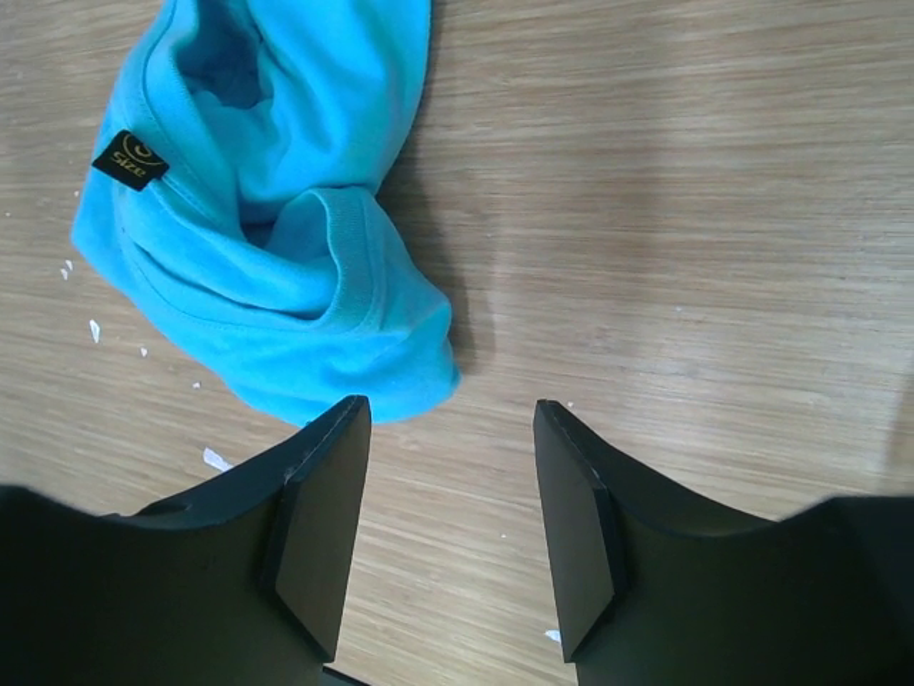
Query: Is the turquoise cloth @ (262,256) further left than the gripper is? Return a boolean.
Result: True
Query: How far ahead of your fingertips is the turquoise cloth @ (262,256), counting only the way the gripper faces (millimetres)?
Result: 58
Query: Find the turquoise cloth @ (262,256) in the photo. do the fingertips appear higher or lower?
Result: Lower
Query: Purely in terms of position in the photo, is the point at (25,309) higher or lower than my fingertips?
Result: Higher
